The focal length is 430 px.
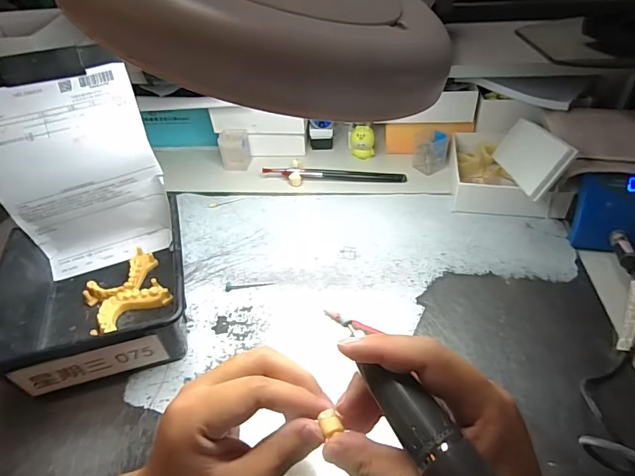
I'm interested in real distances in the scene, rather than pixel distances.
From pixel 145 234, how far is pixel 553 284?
43.7 cm

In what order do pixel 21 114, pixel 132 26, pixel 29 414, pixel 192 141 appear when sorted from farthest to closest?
pixel 192 141, pixel 21 114, pixel 29 414, pixel 132 26

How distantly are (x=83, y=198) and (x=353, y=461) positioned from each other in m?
0.371

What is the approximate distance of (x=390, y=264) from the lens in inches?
17.76

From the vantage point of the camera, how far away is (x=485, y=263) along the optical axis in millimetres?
443

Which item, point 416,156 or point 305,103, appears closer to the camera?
point 305,103

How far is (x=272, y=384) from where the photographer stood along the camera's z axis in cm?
24.0

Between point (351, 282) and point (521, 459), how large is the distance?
0.827 ft

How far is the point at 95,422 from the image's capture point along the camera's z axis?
350 millimetres

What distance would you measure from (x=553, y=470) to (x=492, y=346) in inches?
4.00

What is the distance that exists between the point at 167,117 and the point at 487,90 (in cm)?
46.3

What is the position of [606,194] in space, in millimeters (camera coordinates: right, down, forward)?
(295, -44, 431)

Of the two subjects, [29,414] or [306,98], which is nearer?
[306,98]

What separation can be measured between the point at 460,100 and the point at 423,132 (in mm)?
62

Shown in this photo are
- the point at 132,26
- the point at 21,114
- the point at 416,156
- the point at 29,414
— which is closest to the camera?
the point at 132,26

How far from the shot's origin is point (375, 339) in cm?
21.2

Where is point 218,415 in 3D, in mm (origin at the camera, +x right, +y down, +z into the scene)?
(-53, 95, 229)

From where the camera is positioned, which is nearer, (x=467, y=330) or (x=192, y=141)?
(x=467, y=330)

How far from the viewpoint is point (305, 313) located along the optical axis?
40.9 cm

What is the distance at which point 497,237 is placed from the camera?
0.469 m

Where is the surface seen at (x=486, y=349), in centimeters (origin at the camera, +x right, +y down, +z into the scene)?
(14.8, 9.8, 37.0)

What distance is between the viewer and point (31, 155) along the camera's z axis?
0.405 metres

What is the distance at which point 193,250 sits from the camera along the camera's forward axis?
0.491 m
